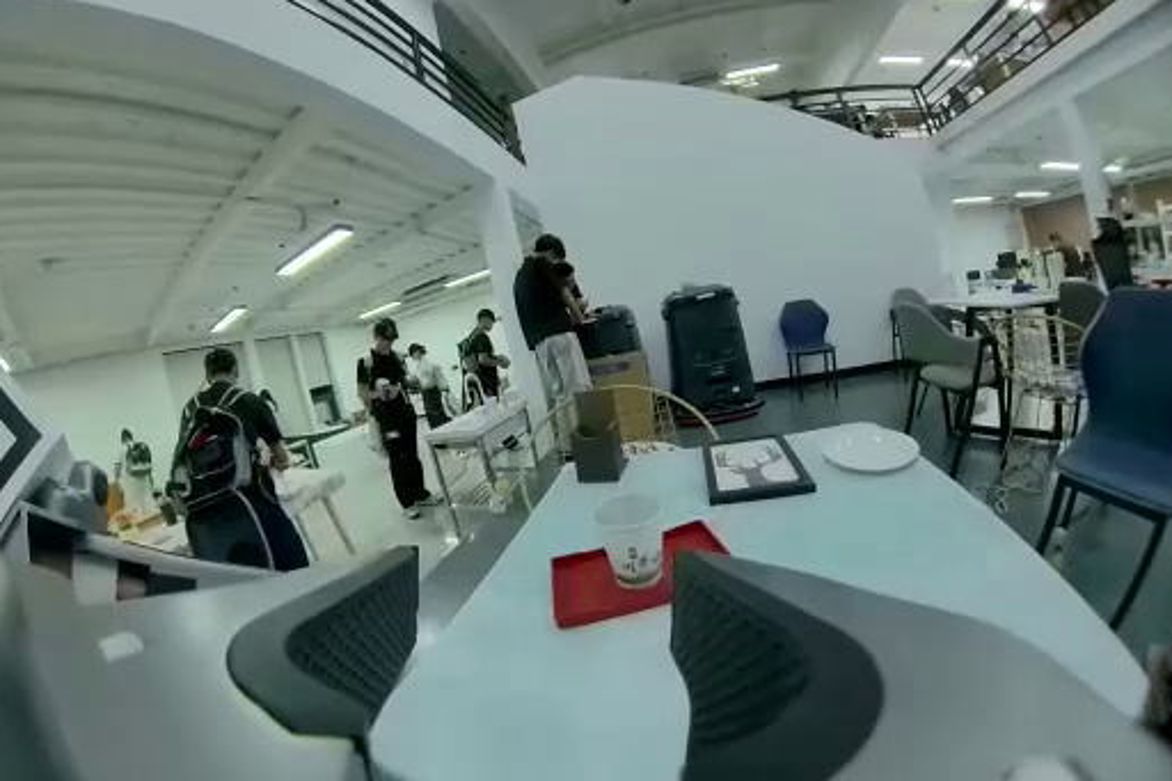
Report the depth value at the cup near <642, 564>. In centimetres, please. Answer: 32.0
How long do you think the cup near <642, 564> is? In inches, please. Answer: 4.0
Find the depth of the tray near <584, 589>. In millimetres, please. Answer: 352
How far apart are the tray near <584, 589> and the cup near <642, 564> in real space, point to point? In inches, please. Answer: 3.0
